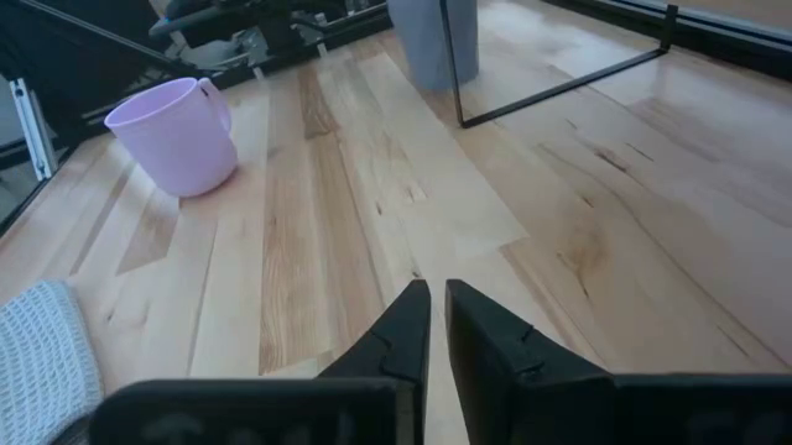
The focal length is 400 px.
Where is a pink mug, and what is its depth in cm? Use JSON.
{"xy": [168, 124], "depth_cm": 34.2}
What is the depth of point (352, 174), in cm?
35.0
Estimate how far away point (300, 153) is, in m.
0.41
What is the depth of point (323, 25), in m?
0.65
